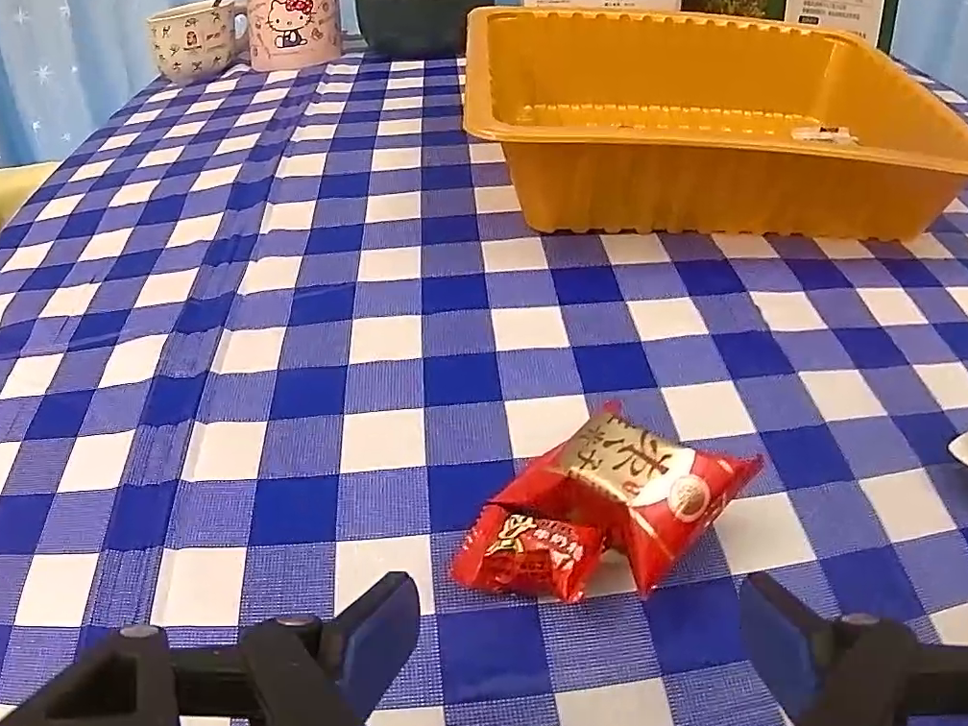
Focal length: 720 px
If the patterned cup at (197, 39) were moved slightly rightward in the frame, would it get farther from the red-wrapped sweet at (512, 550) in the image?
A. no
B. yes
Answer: A. no
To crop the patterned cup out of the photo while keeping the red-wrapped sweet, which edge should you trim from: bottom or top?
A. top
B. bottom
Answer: A. top
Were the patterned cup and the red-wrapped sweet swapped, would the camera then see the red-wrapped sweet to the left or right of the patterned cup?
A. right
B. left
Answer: B. left
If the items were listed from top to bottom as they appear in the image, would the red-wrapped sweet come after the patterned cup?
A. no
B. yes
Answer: B. yes
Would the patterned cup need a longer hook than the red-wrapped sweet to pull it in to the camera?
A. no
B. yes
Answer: B. yes
